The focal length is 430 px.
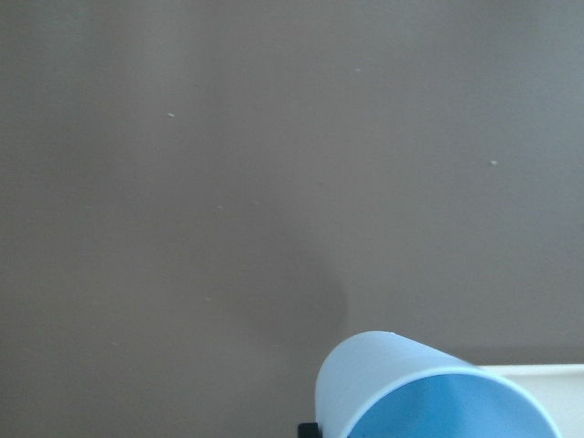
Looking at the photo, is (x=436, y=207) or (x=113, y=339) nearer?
(x=113, y=339)

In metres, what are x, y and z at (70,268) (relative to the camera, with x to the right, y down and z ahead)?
(-0.129, 0.029, 0.247)

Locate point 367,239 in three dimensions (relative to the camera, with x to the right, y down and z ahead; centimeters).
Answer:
(4.6, 1.2, 26.1)

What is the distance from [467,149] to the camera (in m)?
0.270

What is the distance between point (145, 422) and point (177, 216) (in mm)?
120

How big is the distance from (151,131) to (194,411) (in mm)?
167

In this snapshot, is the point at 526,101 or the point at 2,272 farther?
the point at 526,101

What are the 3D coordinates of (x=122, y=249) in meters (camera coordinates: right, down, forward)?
(-0.099, 0.018, 0.250)

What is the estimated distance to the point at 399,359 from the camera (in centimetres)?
21.2

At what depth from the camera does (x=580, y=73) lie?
11.00 inches

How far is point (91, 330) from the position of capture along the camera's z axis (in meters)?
0.245

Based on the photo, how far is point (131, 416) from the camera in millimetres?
243

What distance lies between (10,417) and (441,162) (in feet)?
0.968

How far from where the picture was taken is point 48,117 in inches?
9.91

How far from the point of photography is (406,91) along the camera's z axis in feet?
0.885

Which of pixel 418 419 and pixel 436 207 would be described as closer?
pixel 418 419

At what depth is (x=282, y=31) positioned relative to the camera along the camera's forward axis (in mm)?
266

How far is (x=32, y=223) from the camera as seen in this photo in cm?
24.7

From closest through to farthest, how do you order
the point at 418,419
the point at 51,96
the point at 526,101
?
the point at 418,419, the point at 51,96, the point at 526,101

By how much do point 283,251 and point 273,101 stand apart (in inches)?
3.61

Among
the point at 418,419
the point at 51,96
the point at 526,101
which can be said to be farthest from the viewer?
the point at 526,101

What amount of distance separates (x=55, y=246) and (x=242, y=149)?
0.402ft

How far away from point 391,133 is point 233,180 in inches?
4.03
